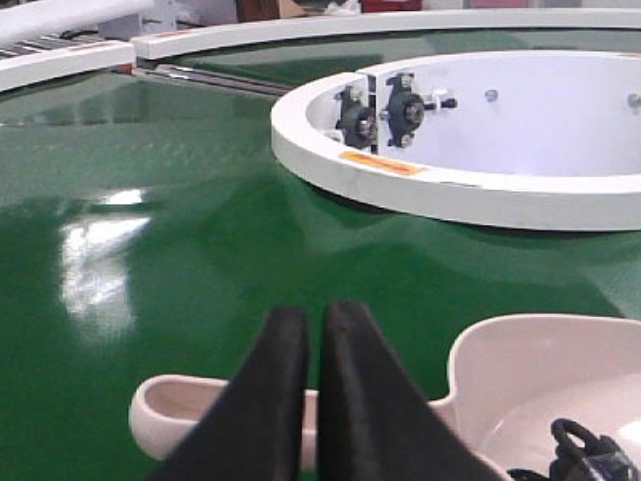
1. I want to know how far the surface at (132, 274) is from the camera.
57.9 centimeters.
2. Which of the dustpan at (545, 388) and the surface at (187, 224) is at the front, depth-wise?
the dustpan at (545, 388)
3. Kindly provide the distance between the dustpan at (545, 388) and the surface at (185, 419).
I'd say 20.8 centimeters.
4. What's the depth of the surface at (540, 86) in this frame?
Roughly 112.1 centimeters.
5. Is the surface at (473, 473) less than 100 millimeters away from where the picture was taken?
yes
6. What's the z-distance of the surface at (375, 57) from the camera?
The camera is 137.4 centimeters from the surface at (375, 57).
